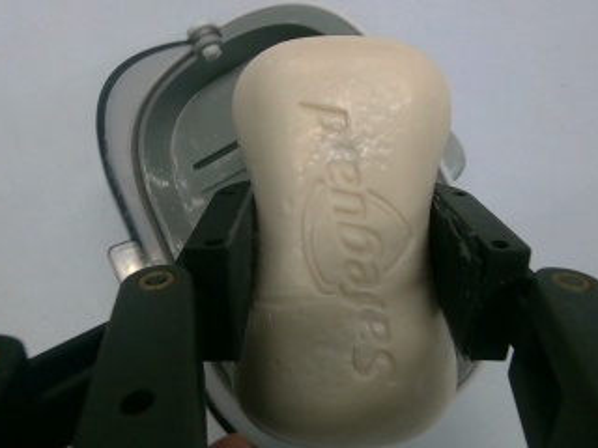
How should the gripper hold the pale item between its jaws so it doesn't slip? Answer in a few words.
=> Firmly, at its narrow middle.
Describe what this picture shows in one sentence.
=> A black two-jawed gripper holds a cream-coloured bar of soap with raised lettering above an open grey soap dish with a clear lid.
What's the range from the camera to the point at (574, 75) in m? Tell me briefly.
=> That's 0.168 metres.
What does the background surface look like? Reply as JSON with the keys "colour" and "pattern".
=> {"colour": "white", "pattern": "plain"}
